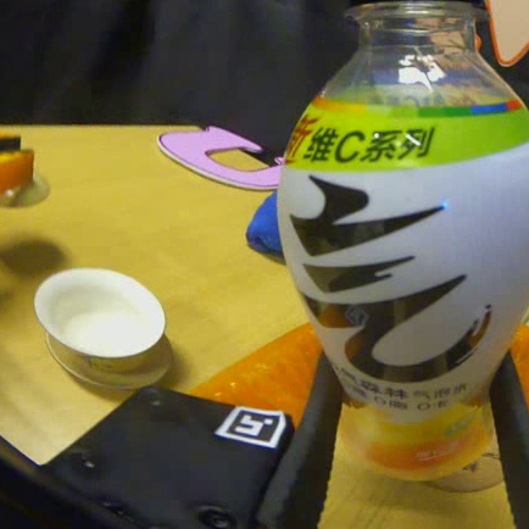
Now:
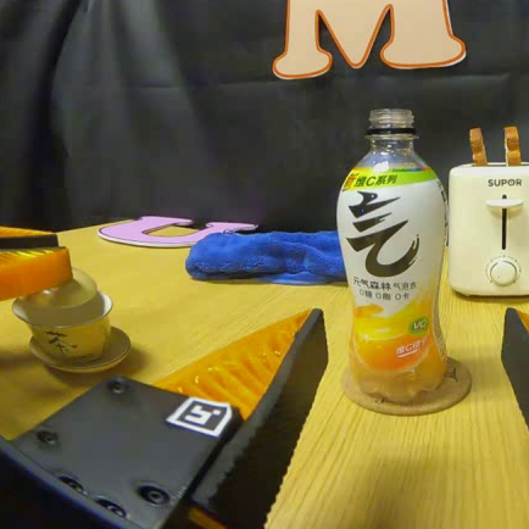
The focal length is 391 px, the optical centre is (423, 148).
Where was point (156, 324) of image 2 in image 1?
[196, 318]
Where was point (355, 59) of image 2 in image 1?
[506, 55]
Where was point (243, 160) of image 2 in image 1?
hidden
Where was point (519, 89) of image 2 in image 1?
out of view
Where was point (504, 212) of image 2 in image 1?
out of view
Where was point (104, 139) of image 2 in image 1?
[195, 42]
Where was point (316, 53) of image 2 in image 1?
hidden
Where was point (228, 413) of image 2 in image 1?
on the gripper
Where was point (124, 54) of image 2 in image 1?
out of view
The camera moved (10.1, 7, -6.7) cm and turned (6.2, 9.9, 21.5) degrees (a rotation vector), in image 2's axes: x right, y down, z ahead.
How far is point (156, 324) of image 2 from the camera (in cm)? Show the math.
Same point in image 1: (196, 318)
Lens distortion: too large to triangulate
Depth ≈ 29.1 cm
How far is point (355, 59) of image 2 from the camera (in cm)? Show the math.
Same point in image 1: (506, 55)
Lens distortion: too large to triangulate
Depth ≈ 73.7 cm
